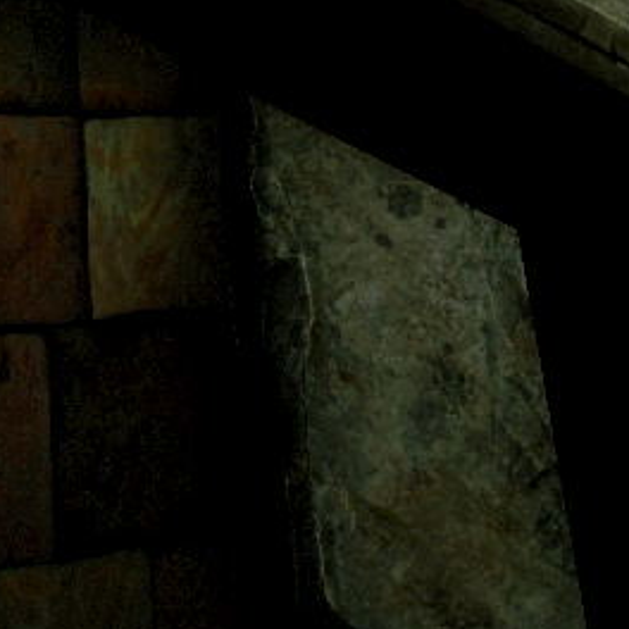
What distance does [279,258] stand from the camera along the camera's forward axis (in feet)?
12.8

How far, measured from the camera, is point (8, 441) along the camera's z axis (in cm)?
399

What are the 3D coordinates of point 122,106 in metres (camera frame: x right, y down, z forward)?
(-1.12, -1.22, 4.26)

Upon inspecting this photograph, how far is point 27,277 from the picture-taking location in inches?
159

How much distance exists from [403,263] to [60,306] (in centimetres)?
183

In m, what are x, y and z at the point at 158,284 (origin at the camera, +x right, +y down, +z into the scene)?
(-0.88, -0.19, 4.27)

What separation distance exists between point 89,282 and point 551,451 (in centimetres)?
256

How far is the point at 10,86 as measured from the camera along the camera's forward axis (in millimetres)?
4059

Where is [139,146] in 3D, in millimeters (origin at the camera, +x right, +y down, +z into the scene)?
(-1018, -986, 4275)

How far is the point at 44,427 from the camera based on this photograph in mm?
4048

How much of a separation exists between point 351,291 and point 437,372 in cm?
59

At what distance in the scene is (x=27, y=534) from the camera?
13.1 ft

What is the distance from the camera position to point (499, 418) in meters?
4.02

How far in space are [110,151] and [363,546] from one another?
2.46 m

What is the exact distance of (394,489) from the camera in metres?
3.97

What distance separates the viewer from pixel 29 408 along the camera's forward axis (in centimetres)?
403
